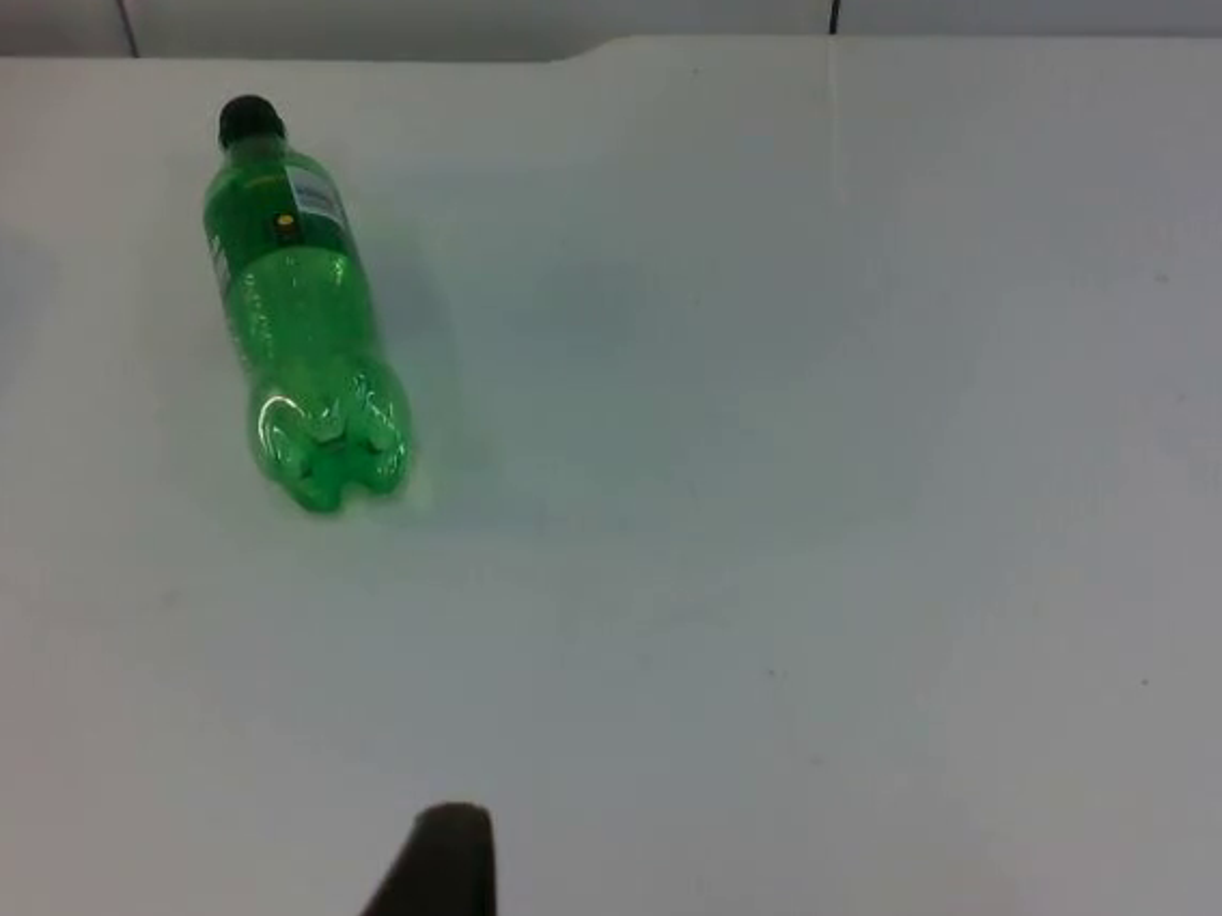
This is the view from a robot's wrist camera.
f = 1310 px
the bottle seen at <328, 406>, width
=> The real width of the bottle seen at <328, 406> is roughly 6 cm.
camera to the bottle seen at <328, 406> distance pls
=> From the lens, the bottle seen at <328, 406> is about 48 cm away.
